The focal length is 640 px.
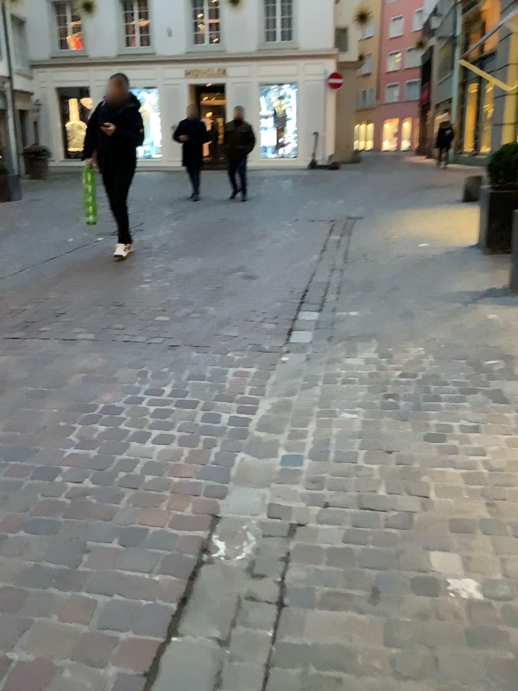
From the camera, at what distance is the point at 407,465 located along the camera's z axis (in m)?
2.50

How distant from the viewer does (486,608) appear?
176 cm

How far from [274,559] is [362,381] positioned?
4.90ft

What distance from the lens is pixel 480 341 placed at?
3.83 m

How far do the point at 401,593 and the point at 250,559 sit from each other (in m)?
0.47

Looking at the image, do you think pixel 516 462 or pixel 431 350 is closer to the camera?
pixel 516 462

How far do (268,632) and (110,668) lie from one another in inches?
16.0

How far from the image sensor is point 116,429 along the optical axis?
2.80 metres

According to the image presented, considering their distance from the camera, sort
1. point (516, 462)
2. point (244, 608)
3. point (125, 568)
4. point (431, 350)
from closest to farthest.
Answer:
point (244, 608)
point (125, 568)
point (516, 462)
point (431, 350)

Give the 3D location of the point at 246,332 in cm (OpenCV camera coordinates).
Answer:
(-8, -8, 414)

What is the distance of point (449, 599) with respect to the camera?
180 cm

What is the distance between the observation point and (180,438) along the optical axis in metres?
2.74

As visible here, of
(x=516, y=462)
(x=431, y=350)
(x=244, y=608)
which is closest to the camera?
(x=244, y=608)

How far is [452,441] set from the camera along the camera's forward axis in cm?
266

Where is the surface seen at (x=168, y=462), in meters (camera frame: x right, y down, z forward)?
(-0.36, 0.46, 2.55)

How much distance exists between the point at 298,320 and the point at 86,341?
4.66 feet

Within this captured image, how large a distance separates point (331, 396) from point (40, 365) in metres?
1.60

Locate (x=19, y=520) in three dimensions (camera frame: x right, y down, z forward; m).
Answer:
(-0.79, 0.58, 2.15)

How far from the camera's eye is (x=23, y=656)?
1616 millimetres

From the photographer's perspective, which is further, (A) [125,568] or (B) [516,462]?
(B) [516,462]

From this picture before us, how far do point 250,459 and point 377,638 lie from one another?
3.35ft

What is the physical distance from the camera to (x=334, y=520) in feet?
7.17
